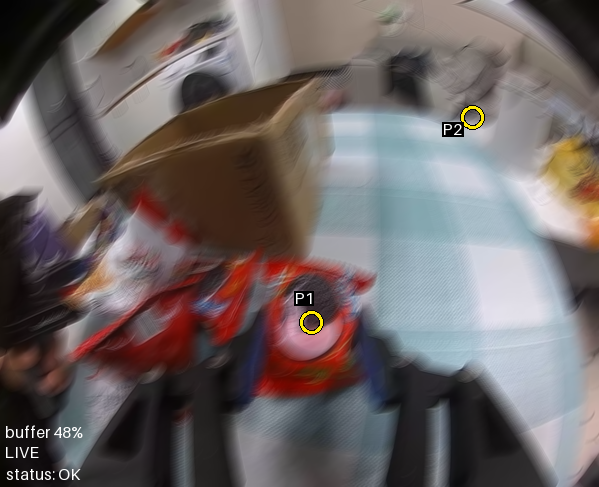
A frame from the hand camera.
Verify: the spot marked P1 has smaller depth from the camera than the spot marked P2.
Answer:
Yes
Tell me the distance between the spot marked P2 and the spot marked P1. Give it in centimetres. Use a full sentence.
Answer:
The actual distance between the spot marked P2 and the spot marked P1 is close to 138.2 cm.
